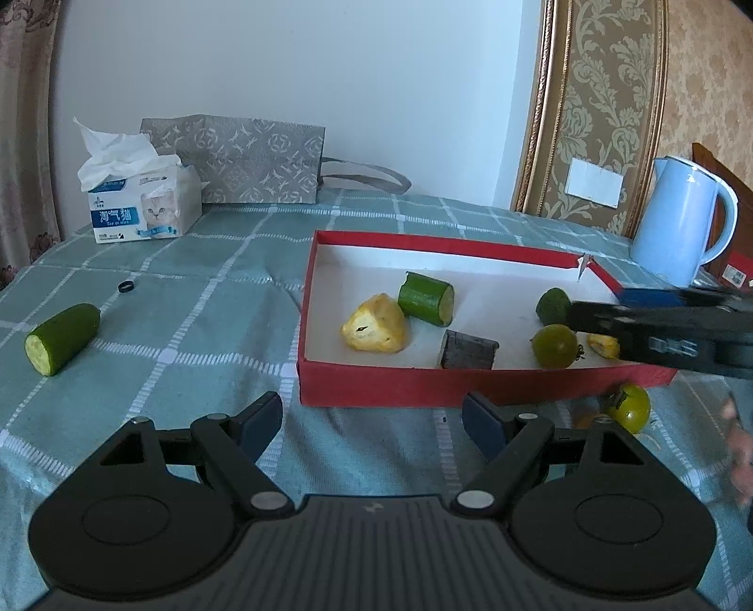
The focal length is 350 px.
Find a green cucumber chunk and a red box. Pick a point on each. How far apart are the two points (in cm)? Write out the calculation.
Green cucumber chunk: at (424, 298), depth ~ 24.9 cm
Red box: at (500, 283), depth ~ 34.4 cm
Gap across the image ~ 9.6 cm
Depth gap = 34.4 - 24.9 = 9.5 cm
Straight-line distance = sqrt(gap across the image**2 + depth gap**2) = sqrt(9.6**2 + 9.5**2) = 13.5 cm
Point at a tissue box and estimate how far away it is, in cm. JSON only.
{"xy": [158, 204], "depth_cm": 33.3}
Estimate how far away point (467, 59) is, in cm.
61.8
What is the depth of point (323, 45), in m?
0.594
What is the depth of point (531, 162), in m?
0.656
